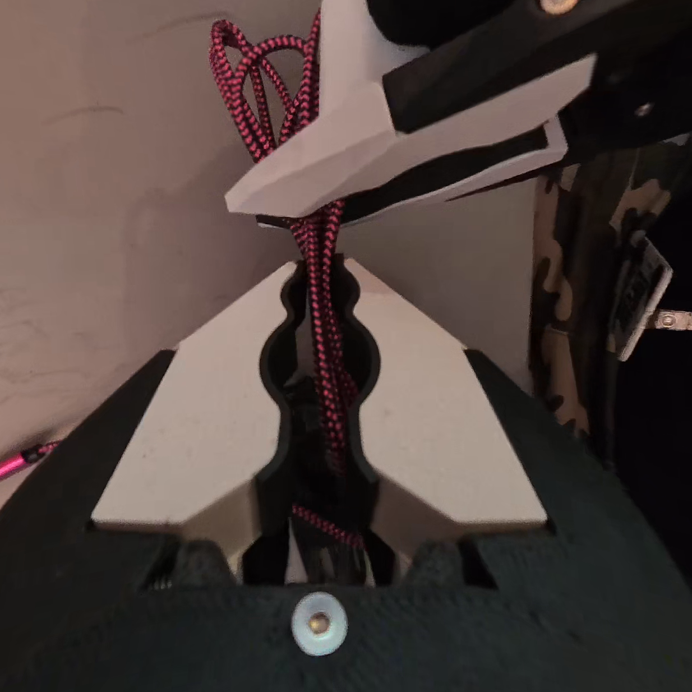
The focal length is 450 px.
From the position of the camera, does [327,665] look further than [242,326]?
No

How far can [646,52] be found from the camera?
9.0cm

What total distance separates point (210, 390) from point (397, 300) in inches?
1.99

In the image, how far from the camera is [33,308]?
180 mm

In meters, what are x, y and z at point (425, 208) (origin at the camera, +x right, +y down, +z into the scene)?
(0.044, -0.079, 0.252)

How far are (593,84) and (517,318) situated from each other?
215mm

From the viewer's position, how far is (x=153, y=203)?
0.626 feet

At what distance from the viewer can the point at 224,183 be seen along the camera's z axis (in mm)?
202

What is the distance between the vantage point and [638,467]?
0.36 meters

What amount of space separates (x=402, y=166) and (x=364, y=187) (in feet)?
0.04

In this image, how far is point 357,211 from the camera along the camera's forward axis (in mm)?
143

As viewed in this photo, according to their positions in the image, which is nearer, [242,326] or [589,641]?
[589,641]

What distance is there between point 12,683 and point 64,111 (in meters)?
0.19

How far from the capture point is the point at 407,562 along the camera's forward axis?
3.15 inches

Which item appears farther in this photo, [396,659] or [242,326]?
[242,326]

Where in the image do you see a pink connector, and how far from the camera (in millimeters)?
(8, 466), 185 millimeters

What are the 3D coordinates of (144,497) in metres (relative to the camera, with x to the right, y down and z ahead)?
(-0.030, 0.022, 0.067)

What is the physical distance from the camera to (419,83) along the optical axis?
3.70 inches
